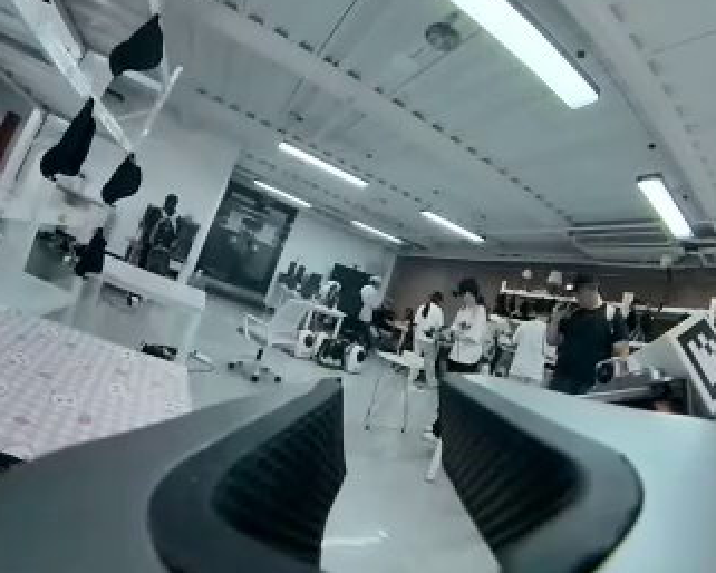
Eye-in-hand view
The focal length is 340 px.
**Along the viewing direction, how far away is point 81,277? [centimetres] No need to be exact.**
153 centimetres or so.

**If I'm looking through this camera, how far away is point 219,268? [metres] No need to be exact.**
I'd estimate 4.69 metres.

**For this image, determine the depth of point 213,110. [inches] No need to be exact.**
The depth is 153 inches.

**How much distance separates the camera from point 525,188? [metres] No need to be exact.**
The depth is 3.44 metres.

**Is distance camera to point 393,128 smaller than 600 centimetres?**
Yes

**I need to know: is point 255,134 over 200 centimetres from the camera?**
Yes

